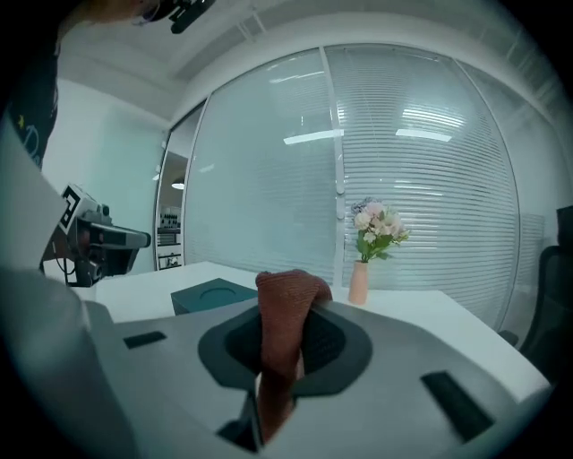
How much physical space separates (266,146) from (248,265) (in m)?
0.640

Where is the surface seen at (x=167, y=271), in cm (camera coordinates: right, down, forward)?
(-60.7, 21.2, 52.5)

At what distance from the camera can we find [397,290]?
41.8cm

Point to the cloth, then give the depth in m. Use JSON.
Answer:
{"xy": [284, 330], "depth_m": 0.068}

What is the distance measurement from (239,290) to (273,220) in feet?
1.235

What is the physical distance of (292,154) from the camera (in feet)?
1.945

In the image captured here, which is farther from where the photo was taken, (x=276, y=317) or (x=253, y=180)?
(x=253, y=180)

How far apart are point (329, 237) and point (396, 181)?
349mm

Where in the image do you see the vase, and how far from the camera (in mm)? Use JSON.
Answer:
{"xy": [359, 281], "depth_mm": 366}

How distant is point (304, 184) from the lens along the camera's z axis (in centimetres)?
57.2

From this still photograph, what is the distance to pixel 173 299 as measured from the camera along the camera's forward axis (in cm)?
22.5

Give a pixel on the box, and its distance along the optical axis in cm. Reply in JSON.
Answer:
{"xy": [207, 294], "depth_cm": 26.9}

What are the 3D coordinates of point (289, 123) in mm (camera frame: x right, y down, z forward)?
(3, -549, 598)

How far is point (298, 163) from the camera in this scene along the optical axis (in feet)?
1.910

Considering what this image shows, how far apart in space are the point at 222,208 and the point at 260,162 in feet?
1.153

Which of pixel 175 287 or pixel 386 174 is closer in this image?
pixel 175 287

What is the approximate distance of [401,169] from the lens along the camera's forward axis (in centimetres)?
42.0

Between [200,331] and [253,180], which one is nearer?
[200,331]

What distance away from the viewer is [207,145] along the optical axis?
84.6 centimetres

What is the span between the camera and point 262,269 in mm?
652
